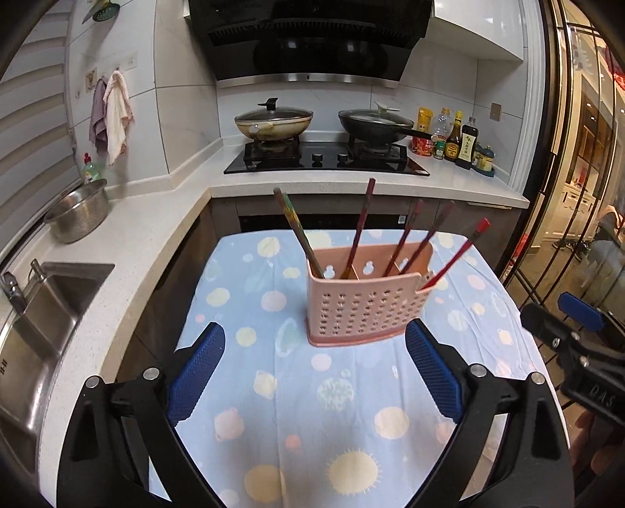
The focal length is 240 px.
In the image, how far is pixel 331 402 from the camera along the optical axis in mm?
278

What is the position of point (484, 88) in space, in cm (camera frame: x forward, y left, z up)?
(83.9, -95.7, 92.7)

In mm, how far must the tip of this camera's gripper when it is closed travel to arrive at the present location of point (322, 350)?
242

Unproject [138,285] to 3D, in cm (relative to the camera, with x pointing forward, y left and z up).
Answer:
(35.1, 31.8, -5.9)

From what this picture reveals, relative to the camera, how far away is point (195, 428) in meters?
0.230

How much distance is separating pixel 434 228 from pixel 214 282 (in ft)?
1.305

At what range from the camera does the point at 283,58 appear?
2.621 ft

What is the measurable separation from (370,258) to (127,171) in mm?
845

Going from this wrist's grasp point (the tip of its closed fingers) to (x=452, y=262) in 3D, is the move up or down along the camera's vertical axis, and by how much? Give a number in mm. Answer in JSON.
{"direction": "up", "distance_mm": 23}

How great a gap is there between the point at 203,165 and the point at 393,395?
99.8 centimetres

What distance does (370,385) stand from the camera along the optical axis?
298mm

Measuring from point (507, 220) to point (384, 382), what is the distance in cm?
98.6

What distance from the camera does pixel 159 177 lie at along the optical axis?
651 millimetres

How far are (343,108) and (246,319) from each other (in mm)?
1112

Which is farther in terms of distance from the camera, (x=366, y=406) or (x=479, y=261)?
(x=479, y=261)

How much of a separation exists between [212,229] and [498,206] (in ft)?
3.630

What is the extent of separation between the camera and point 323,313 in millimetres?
302

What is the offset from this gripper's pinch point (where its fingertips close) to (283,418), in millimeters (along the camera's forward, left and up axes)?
(128, 39, -180)

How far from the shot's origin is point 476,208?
2.554 feet

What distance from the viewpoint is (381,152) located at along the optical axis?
916 millimetres

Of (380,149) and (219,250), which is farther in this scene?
(380,149)

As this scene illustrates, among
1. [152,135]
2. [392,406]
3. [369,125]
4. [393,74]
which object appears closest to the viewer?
[392,406]

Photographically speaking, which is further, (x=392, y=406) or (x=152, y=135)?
(x=152, y=135)

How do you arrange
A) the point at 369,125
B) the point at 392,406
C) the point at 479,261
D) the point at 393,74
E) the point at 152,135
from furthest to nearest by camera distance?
the point at 393,74 > the point at 369,125 > the point at 152,135 > the point at 479,261 > the point at 392,406

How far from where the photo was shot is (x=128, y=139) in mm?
552

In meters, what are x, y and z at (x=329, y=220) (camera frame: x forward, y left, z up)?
(0.804, -0.055, 0.113)

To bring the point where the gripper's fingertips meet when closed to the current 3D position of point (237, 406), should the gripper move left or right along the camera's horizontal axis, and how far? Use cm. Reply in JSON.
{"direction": "left", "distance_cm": 10.2}
